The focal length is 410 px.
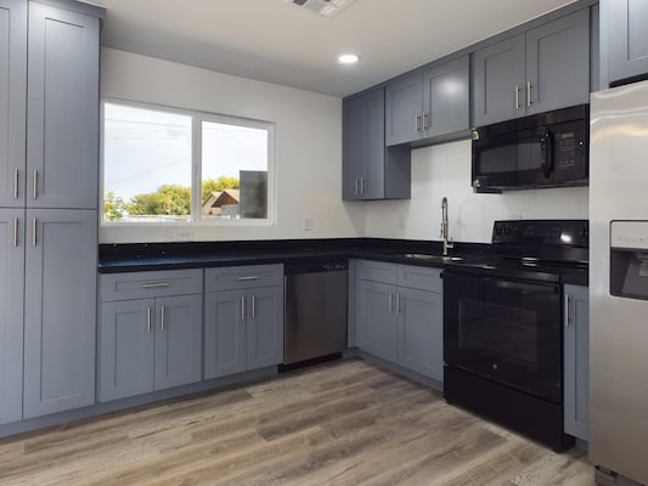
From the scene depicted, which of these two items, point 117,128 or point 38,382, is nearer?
point 38,382

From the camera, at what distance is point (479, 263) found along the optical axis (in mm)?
2655

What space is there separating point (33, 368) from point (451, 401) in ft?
8.33

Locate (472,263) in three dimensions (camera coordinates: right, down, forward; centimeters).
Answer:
(98, 13, 267)

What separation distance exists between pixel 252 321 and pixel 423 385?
4.51 ft

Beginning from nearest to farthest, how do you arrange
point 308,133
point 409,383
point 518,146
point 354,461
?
point 354,461, point 518,146, point 409,383, point 308,133

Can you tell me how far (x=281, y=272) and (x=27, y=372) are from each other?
165cm

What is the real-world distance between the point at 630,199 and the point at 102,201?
329 cm

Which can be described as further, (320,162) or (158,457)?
(320,162)

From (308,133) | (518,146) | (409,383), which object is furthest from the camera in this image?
(308,133)

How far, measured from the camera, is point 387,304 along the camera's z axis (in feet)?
10.8

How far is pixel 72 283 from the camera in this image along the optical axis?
248 centimetres

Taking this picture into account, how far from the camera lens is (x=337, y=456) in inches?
84.8

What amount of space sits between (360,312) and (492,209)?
140 centimetres

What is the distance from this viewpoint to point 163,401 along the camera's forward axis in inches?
113

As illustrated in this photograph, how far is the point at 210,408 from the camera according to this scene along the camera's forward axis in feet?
8.98

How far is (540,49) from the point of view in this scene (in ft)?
7.95

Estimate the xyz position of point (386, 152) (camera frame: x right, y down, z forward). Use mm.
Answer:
(570, -826, 3711)

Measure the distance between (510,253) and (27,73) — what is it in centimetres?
316

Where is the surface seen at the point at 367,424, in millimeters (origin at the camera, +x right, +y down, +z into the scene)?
(267, 1096, 2484)

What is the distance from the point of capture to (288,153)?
394 centimetres

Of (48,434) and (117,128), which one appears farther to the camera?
(117,128)

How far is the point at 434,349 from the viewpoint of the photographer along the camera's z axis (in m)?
2.87
